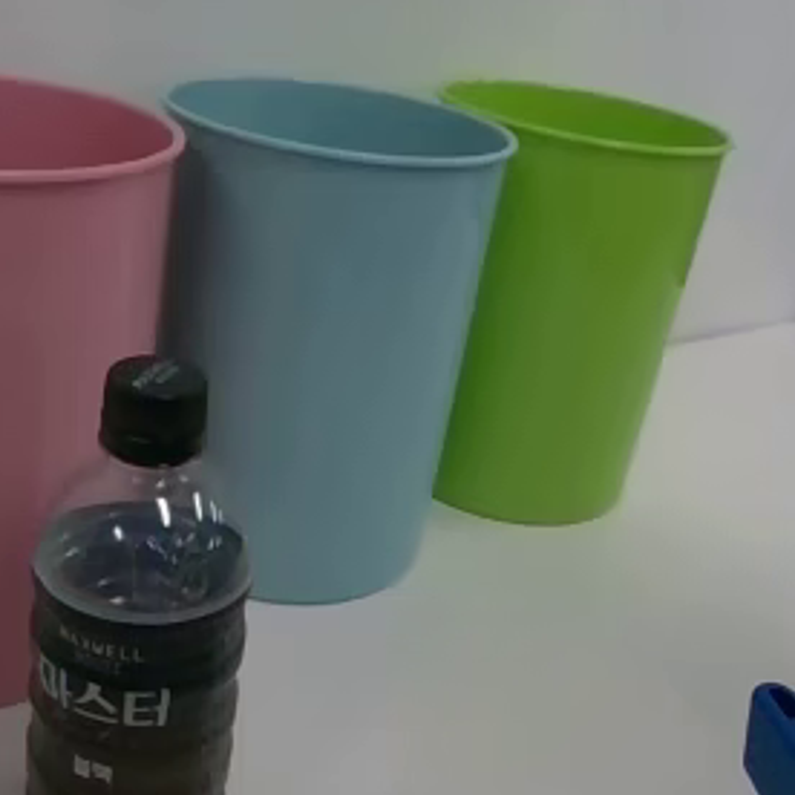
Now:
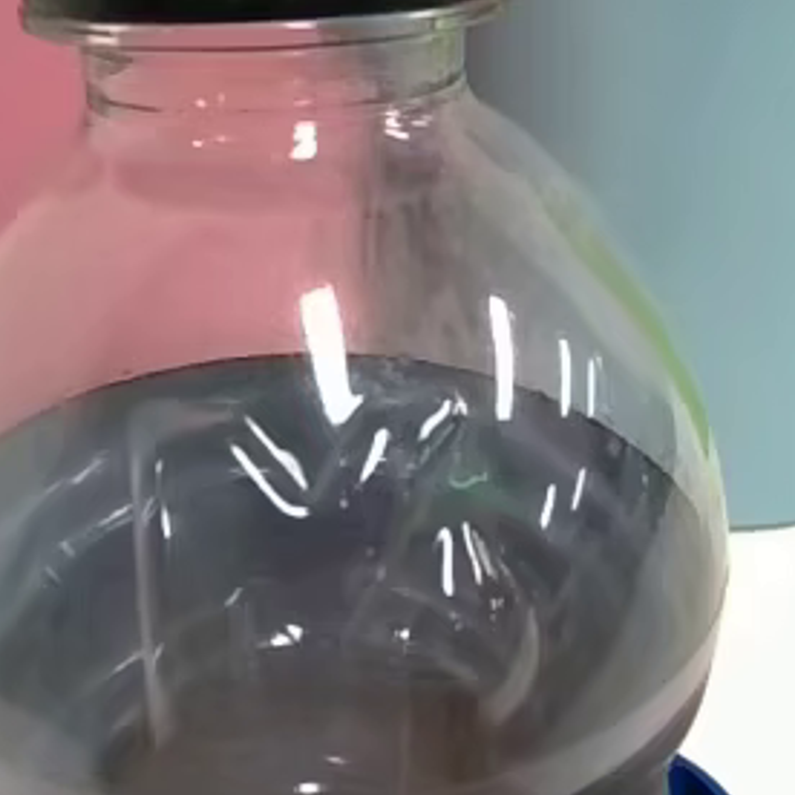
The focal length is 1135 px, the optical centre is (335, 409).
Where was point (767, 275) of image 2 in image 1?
[324, 477]
